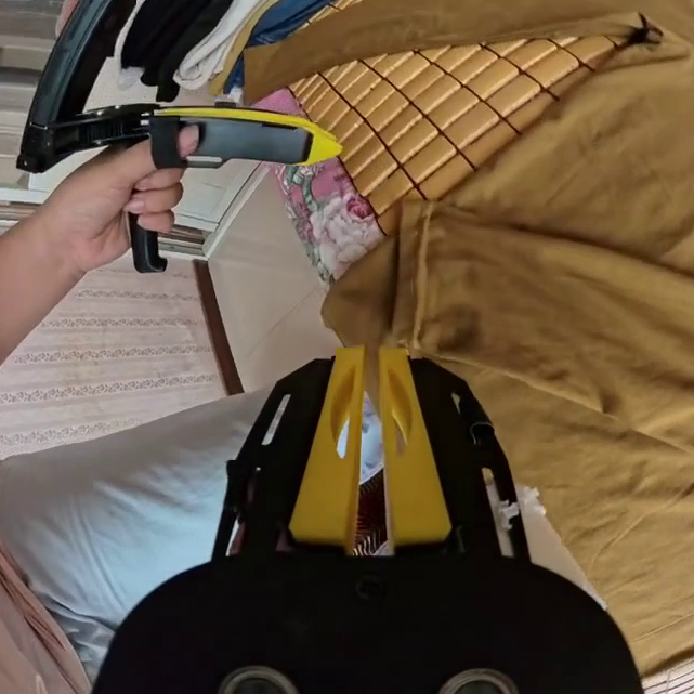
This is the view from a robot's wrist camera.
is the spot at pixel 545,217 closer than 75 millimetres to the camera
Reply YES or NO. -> NO.
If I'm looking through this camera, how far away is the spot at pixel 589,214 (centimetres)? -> 13.8 centimetres.
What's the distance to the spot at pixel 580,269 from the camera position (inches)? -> 5.7 inches.
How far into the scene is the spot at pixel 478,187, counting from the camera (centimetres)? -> 17.4 centimetres.
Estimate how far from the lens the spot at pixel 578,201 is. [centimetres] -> 14.1 centimetres.
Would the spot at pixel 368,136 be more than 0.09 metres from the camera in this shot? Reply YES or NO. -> YES.
